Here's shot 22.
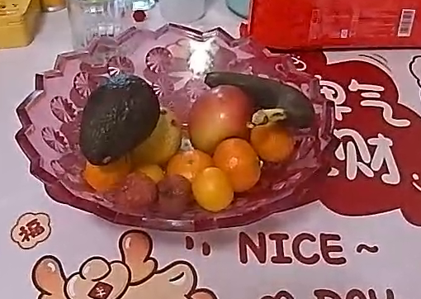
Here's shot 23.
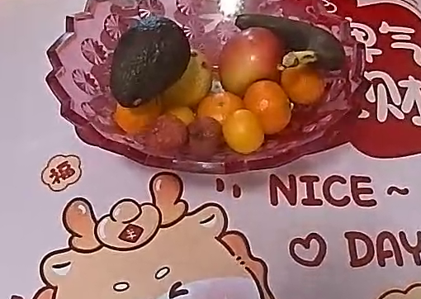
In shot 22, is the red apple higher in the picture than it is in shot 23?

No

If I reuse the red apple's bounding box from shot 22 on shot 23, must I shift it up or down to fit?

Up

